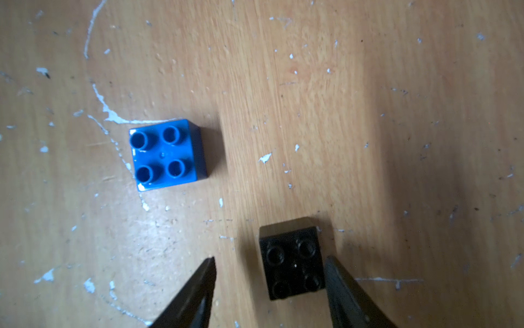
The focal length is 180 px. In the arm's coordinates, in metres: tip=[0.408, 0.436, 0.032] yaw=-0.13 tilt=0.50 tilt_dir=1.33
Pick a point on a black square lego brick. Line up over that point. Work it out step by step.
Black square lego brick: at (292, 264)
Where the gripper would land: (266, 266)
Error right in the picture: about 0.013 m
Error up in the picture: about 0.001 m
Picture right, in the arm's axes = (cos(yaw), sin(yaw)) = (cos(-0.13), sin(-0.13)) = (0.992, -0.130)
Picture up, in the arm's axes = (-sin(yaw), cos(yaw)) = (0.130, 0.992)
Move = error right * picture right + error up * picture up = 0.013 * (0.992, -0.130) + 0.001 * (0.130, 0.992) = (0.013, -0.001) m
Target = tip + move = (0.408, 0.436) + (0.013, -0.001) = (0.421, 0.435) m
Distance to move = sqrt(0.013^2 + (-0.001)^2) = 0.013 m
Lined up already (within 0.02 m)? 0.013 < 0.02, so yes
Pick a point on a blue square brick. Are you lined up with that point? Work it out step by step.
Blue square brick: at (167, 155)
Where the gripper would land: (266, 266)
Error right in the picture: about -0.052 m
Error up in the picture: about 0.054 m
Picture right, in the arm's axes = (cos(yaw), sin(yaw)) = (cos(-0.13), sin(-0.13)) = (0.992, -0.130)
Picture up, in the arm's axes = (-sin(yaw), cos(yaw)) = (0.130, 0.992)
Move = error right * picture right + error up * picture up = -0.052 * (0.992, -0.130) + 0.054 * (0.130, 0.992) = (-0.045, 0.060) m
Target = tip + move = (0.408, 0.436) + (-0.045, 0.060) = (0.363, 0.496) m
Distance to move = sqrt((-0.045)^2 + 0.060^2) = 0.075 m
Lined up (within 0.02 m)? 0.075 >= 0.02, so no
